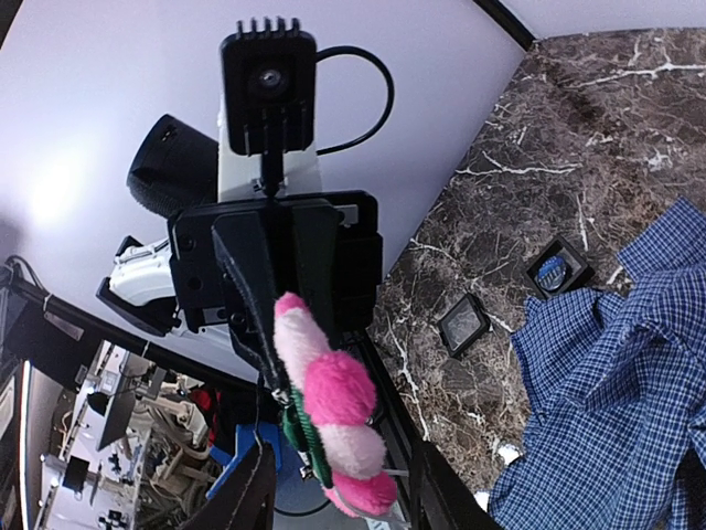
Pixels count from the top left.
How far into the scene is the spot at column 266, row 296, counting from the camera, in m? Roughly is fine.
0.12 m

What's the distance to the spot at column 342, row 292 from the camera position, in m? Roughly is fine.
0.19 m

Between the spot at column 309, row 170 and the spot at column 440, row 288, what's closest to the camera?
the spot at column 309, row 170

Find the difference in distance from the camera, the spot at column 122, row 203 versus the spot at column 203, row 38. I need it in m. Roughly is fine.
0.09 m

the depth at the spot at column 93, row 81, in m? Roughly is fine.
0.53 m

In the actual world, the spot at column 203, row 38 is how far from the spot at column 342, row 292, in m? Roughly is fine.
0.60 m

